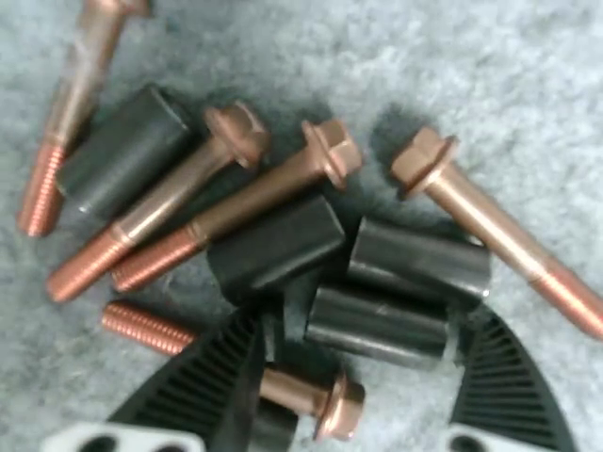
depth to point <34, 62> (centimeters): 11.0
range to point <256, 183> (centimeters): 10.3
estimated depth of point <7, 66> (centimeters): 11.0
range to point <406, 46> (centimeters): 10.5
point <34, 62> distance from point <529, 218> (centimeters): 13.4
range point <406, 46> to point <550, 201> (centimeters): 5.3
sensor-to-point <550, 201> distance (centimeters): 10.8
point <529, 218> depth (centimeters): 10.9
